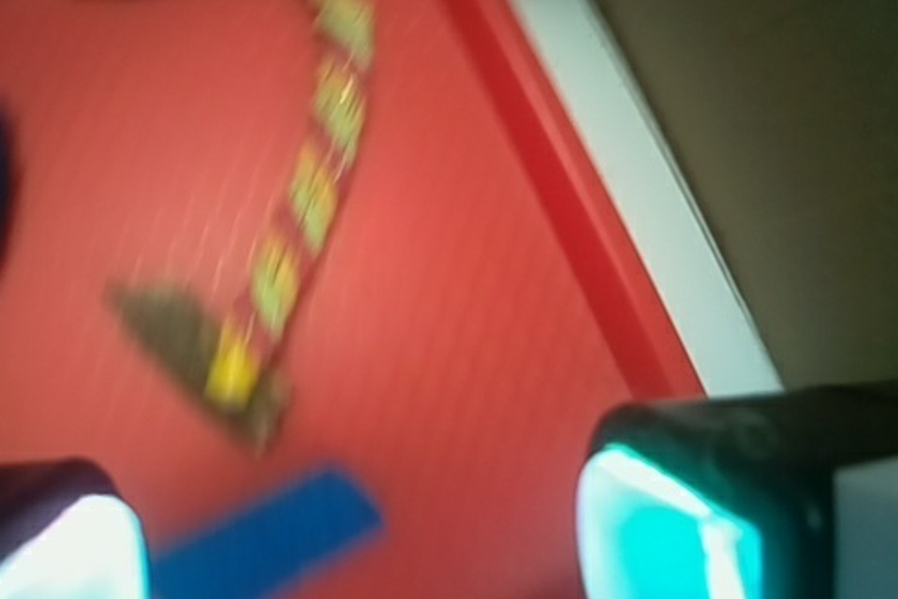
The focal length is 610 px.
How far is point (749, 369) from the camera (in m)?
0.23
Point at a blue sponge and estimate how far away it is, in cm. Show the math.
Position in the image: (262, 553)
Opposite edges: (243, 506), (285, 588)
Size in pixels = √((285 - 243)² + (588 - 506)²) = 92 px
Physical size ≈ 3.0 cm
Distance = focal length × physical size / size in pixels = 610 × 3.0 / 92 = 19.9 cm
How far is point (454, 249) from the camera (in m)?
0.22
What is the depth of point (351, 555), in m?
0.20
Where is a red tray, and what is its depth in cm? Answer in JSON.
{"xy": [437, 387], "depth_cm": 21.1}
